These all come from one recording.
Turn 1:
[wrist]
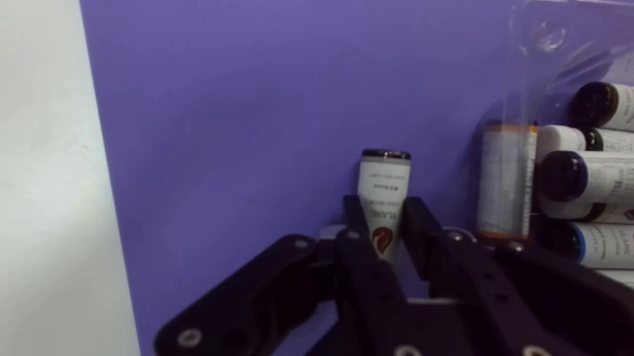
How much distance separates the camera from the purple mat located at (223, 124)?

Estimated at 7.0 inches.

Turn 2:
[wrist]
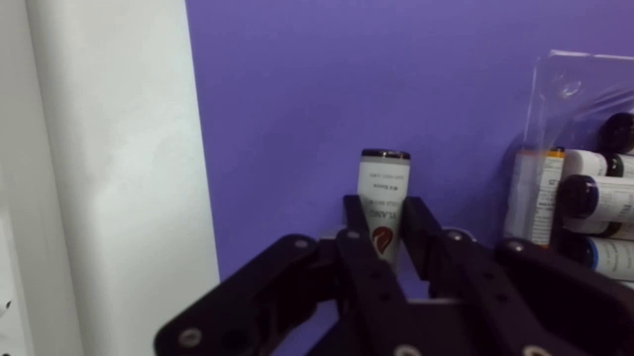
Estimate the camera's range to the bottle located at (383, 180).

6.6 inches.

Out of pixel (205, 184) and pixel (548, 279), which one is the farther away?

That's pixel (205, 184).

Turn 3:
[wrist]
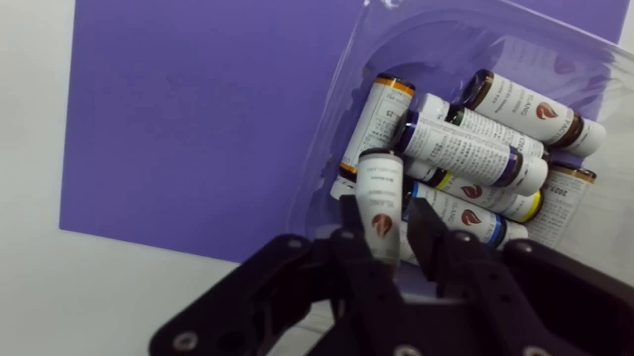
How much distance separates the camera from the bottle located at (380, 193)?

Depth: 6.4 inches.

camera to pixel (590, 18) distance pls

About 8.7 inches from the camera.

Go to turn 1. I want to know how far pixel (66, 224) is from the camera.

I'd say 6.7 inches.

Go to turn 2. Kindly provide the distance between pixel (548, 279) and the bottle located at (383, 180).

Estimated: 3.1 inches.

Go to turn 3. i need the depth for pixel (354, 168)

8.3 inches, roughly.

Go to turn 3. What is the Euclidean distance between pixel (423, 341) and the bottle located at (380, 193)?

3.7 inches

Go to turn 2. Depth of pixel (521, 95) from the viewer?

Roughly 8.9 inches from the viewpoint.

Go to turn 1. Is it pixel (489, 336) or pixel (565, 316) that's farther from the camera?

Pixel (565, 316), by depth.

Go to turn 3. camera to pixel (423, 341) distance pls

Roughly 2.9 inches from the viewpoint.

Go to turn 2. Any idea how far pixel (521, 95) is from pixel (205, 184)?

That's roughly 8.0 inches.

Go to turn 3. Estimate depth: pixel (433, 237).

Estimated at 5.3 inches.

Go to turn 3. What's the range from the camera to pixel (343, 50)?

Around 8.9 inches.

